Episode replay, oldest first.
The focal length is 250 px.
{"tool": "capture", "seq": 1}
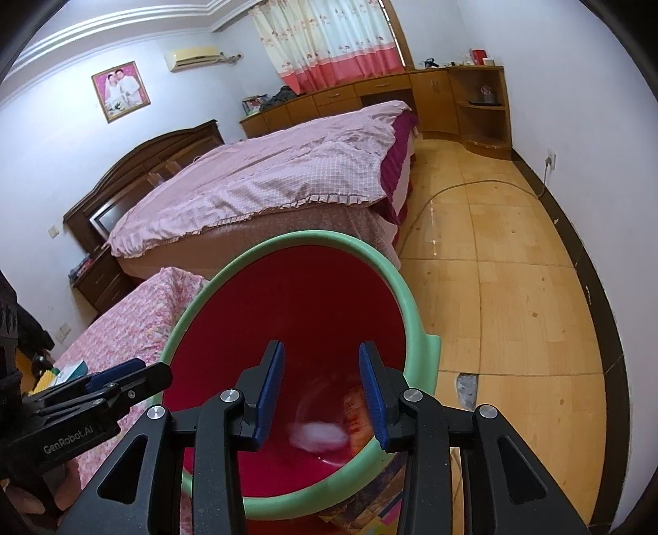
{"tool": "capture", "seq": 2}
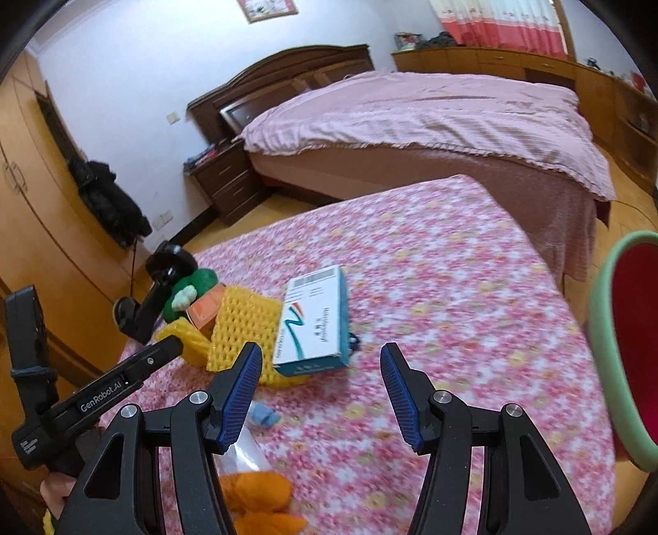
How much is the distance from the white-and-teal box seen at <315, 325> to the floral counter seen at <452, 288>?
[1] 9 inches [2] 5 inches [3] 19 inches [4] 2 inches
[2]
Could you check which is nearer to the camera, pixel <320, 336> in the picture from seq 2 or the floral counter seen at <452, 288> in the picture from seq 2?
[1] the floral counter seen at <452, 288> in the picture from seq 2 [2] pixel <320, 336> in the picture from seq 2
[2]
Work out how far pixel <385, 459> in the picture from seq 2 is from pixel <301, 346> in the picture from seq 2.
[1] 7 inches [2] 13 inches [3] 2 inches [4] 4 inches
[4]
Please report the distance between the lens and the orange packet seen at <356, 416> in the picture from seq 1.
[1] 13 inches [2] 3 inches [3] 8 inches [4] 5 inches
[1]
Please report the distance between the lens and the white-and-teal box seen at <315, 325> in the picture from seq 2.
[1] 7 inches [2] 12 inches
[1]
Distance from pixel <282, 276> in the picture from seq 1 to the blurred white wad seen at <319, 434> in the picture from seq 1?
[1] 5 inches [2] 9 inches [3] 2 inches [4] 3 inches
[2]
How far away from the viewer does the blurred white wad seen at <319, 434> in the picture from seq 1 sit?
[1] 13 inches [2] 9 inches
[1]
